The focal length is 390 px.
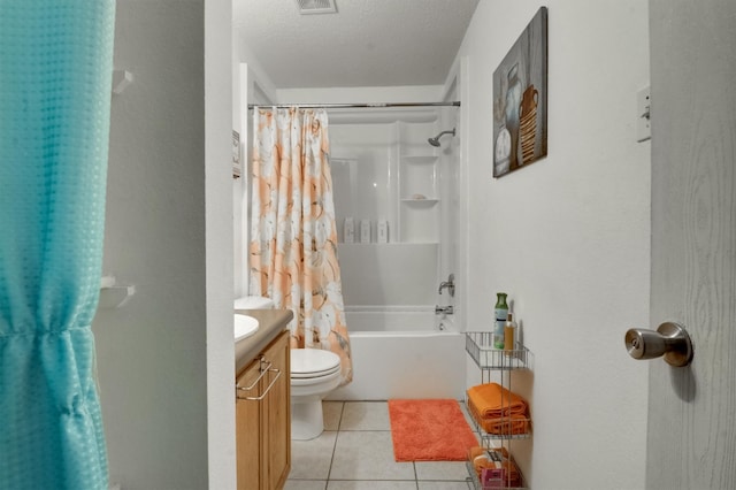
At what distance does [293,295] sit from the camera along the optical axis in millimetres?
2615

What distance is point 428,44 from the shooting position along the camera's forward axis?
8.64 ft

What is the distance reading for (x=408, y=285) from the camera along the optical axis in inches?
141

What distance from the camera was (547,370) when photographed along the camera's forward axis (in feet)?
4.50

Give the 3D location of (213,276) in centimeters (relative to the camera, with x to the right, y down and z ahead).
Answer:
(-31, 6, 78)

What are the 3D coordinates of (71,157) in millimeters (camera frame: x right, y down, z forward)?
(-290, -86, 378)

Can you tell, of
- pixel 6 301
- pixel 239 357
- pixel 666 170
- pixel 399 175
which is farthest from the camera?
pixel 399 175

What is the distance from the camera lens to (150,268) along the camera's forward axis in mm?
750

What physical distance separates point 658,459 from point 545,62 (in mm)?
1249

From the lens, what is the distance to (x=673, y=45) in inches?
22.2

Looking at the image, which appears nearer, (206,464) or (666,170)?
(666,170)

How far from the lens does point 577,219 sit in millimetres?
1167

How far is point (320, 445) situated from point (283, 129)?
2.03 m

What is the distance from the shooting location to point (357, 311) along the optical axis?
3611 mm

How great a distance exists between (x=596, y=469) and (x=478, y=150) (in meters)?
1.70

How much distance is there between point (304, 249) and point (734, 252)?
2374 millimetres

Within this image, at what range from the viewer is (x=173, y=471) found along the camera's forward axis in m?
0.77

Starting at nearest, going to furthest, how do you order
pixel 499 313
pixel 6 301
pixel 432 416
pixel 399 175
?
pixel 6 301, pixel 499 313, pixel 432 416, pixel 399 175

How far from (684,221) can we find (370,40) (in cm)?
248

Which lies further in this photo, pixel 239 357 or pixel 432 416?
pixel 432 416

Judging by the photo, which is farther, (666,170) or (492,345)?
(492,345)

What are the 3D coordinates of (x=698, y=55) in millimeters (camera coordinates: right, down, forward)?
(438, -250, 512)

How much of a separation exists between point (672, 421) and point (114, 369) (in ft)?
3.13
